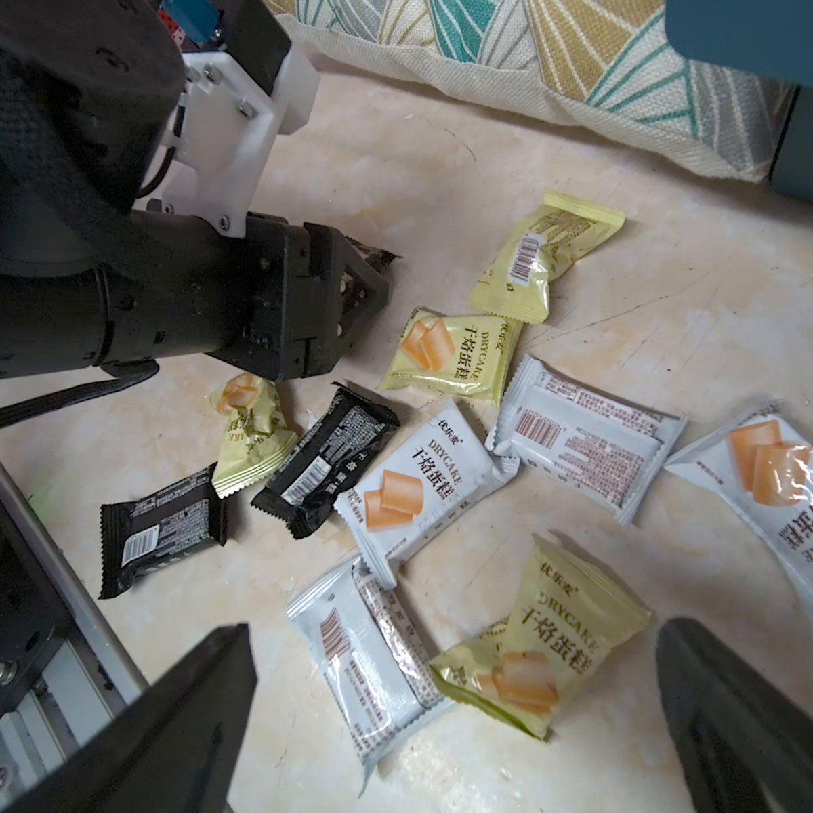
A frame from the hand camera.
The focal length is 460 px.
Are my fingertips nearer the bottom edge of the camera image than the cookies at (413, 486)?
Yes.
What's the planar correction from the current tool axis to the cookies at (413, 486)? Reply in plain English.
To line the gripper up with the cookies at (413, 486) in its own frame, it should move 1.9cm left and 5.0cm down.
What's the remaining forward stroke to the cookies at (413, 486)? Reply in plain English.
Approx. 12.4cm.
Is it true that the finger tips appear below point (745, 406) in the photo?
Yes.
